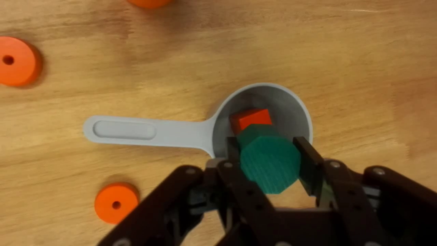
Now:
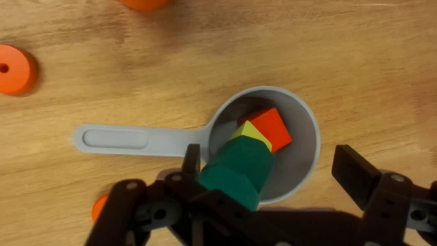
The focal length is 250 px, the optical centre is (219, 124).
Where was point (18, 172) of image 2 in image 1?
[20, 163]
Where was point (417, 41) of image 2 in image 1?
[396, 45]
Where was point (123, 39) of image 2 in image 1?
[127, 35]
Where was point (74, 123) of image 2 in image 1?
[77, 115]
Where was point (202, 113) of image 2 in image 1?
[201, 108]
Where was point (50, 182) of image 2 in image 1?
[52, 174]
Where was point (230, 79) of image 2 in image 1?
[228, 76]
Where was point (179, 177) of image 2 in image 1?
on the gripper
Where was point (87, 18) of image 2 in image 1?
[92, 14]
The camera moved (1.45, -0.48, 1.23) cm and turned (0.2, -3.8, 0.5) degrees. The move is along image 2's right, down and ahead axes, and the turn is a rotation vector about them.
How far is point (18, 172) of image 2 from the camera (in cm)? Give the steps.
Match in image 1: (20, 163)
Lens distortion: small
Without the rotation = (20, 163) rotated by (-0.2, 3.8, -0.5) degrees = (46, 164)
Parallax in x = 46 - 18 = 28 px
Pixels from centre = 46 - 219 = -173 px
Depth = (focal length · move right - pixels from centre · move ahead) / parallax = (250 · 1.45 - (-173) · 1.23) / 28 = (362.5 - (-212.79)) / 28 = 575.29 / 28 = 20.5 cm
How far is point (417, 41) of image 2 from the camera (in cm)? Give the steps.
Match in image 1: (396, 45)
Lens distortion: small
Without the rotation = (396, 45) rotated by (-0.2, 3.8, -0.5) degrees = (421, 40)
Parallax in x = 421 - 417 = 4 px, too small to triangulate
Estimated depth ≈ 26.1 cm
